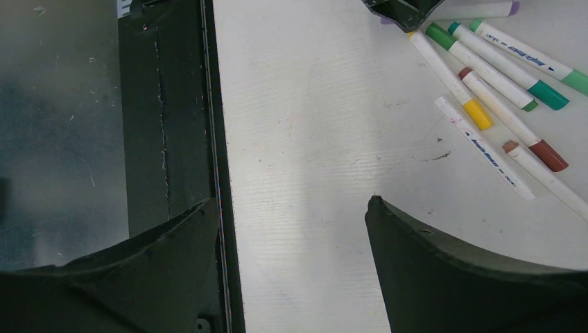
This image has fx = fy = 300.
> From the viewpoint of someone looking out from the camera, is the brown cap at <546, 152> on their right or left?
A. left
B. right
B
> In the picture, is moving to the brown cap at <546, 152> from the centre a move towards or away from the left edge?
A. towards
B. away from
B
